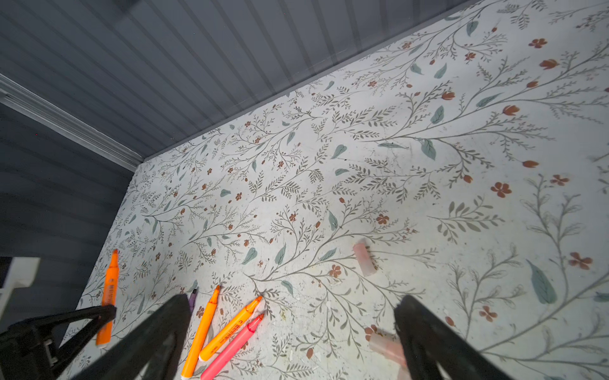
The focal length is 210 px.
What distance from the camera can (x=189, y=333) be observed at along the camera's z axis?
1.155ft

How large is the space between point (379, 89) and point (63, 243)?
2.881ft

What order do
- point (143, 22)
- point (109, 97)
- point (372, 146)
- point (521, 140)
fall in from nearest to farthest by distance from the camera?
1. point (521, 140)
2. point (372, 146)
3. point (143, 22)
4. point (109, 97)

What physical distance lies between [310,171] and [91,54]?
0.573 m

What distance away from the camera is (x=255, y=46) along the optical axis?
47.4 centimetres

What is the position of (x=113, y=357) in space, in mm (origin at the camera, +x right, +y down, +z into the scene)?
(-52, 47, 61)

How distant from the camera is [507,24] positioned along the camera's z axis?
1.043 feet

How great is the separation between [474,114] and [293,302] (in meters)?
0.342

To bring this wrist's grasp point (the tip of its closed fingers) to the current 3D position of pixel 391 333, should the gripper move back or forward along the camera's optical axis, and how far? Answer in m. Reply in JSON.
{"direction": "forward", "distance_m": 0.134}

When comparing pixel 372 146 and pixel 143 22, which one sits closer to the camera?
pixel 372 146

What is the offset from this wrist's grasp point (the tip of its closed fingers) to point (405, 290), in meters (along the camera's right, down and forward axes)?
(0.127, 0.060, 0.145)

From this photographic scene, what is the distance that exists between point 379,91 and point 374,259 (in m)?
0.274

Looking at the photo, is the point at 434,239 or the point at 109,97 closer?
the point at 434,239

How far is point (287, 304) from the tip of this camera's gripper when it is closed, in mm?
227

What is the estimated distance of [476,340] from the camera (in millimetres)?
197

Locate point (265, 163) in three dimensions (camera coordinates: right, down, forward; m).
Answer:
(-0.058, -0.042, 0.444)

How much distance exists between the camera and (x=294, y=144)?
427mm

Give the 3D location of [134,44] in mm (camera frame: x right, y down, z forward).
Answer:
(-353, -295, 475)

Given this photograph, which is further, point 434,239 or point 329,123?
point 329,123

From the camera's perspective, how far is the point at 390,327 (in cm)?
23.1

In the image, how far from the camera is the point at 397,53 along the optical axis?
39.9 cm

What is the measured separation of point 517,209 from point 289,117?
1.263 ft

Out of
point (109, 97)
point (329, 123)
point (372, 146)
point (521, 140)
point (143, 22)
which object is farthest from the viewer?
point (109, 97)

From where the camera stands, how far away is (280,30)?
44.6 cm

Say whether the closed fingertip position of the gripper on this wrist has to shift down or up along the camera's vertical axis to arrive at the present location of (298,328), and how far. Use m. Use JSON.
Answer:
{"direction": "down", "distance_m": 0.123}

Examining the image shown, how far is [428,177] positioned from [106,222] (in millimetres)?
888

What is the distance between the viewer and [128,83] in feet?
1.818
